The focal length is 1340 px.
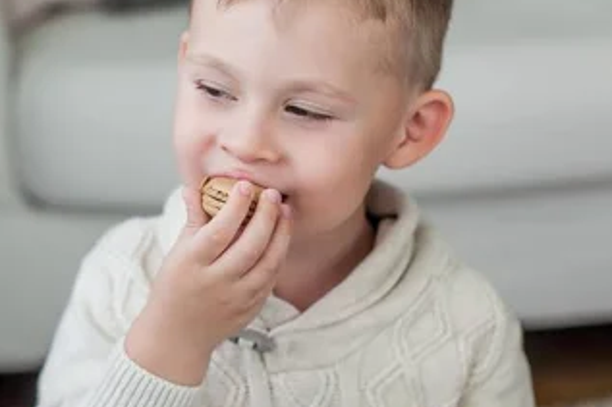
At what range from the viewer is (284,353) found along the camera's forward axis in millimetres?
952

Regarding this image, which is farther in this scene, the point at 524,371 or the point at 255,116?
the point at 524,371

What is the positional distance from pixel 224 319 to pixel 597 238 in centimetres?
87

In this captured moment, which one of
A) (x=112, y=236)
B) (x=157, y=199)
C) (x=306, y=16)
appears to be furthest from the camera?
(x=157, y=199)

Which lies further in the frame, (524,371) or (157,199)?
(157,199)

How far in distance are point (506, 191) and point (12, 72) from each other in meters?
0.58

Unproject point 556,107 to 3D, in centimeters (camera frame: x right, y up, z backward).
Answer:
(27, 10, -147)

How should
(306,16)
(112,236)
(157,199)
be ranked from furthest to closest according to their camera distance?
1. (157,199)
2. (112,236)
3. (306,16)

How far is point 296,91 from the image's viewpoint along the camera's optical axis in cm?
84

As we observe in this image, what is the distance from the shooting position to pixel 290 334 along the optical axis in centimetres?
95

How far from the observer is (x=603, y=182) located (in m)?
1.56

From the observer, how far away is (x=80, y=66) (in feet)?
4.81

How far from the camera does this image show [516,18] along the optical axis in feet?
5.12

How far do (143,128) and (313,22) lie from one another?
0.62 m

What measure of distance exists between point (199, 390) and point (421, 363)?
0.19 meters

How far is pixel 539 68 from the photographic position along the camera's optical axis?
1472 millimetres

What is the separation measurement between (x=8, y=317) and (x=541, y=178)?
2.06 ft

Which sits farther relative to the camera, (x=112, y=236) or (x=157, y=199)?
(x=157, y=199)

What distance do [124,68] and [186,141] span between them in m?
0.61

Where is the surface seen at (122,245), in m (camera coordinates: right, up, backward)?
(-0.14, -0.03, -0.99)

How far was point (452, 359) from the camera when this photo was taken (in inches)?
38.2

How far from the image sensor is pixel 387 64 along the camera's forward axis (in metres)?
0.88

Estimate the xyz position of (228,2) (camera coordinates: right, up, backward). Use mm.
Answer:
(-49, 127, -847)
